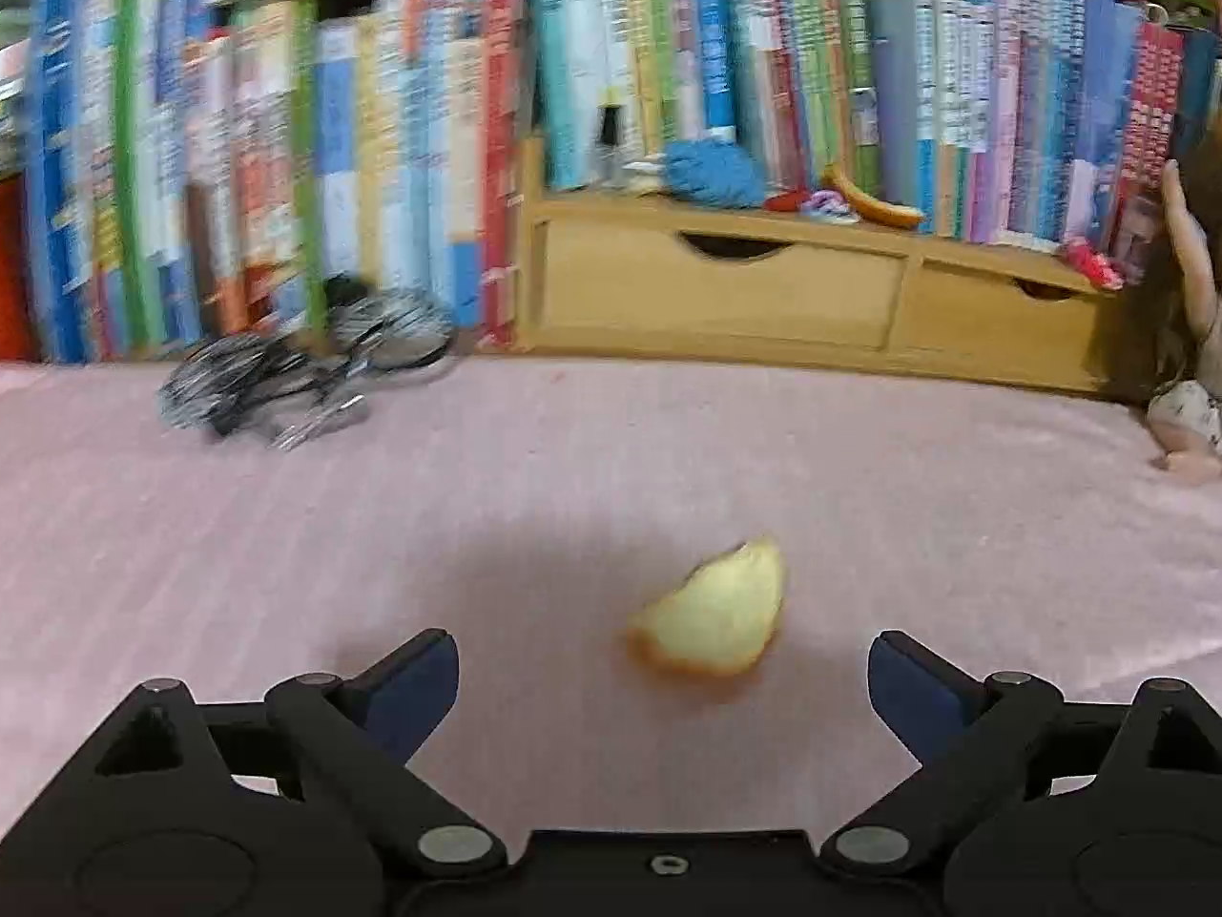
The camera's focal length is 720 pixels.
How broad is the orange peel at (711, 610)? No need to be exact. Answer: ~4 centimeters
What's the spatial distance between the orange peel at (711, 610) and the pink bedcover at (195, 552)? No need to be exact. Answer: ~20 centimeters
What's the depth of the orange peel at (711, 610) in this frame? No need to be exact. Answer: ~23 centimeters
